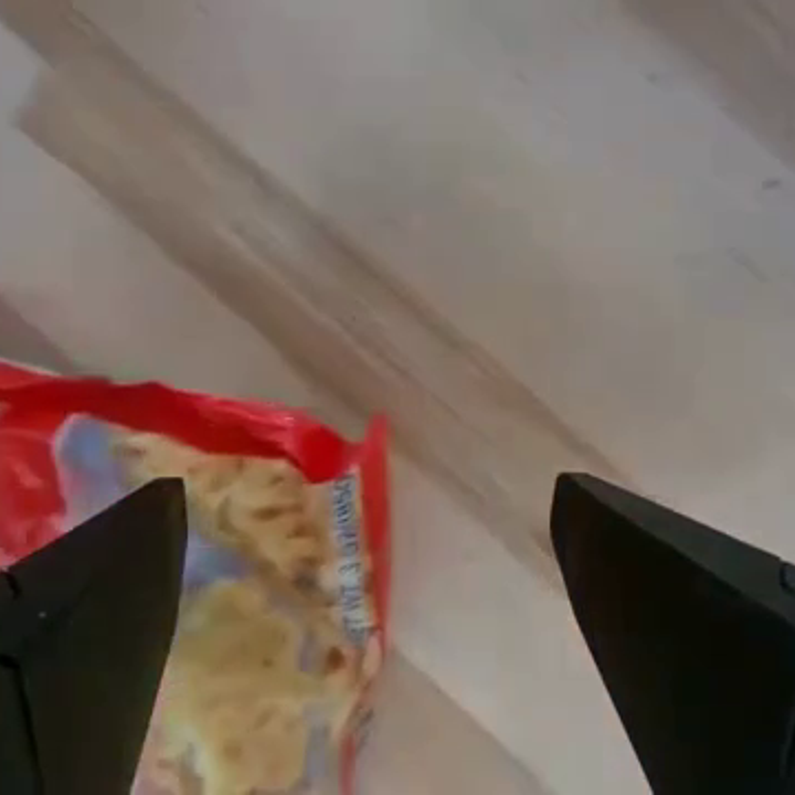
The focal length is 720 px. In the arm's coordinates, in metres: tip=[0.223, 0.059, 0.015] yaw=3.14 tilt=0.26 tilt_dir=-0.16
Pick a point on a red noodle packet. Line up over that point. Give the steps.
Red noodle packet: pixel (255, 592)
Going straight down, the gripper lands at: (388, 510)
Gap right in the picture: about -0.020 m
Gap up in the picture: about -0.015 m
Picture right, in the arm's axes = (cos(yaw), sin(yaw)) = (cos(3.14), sin(3.14)) = (-1.000, 0.002)
Picture up, in the arm's axes = (-sin(yaw), cos(yaw)) = (-0.002, -1.000)
Move = gap right * picture right + gap up * picture up = -0.020 * (-1.000, 0.002) + (-0.015) * (-0.002, -1.000) = (0.020, 0.015) m
New position = tip + move = (0.223, 0.059) + (0.020, 0.015) = (0.243, 0.074) m
Length of the move = sqrt(0.020^2 + 0.015^2) = 0.025 m
Lined up already (within 0.02 m)? 0.025 >= 0.02, so no
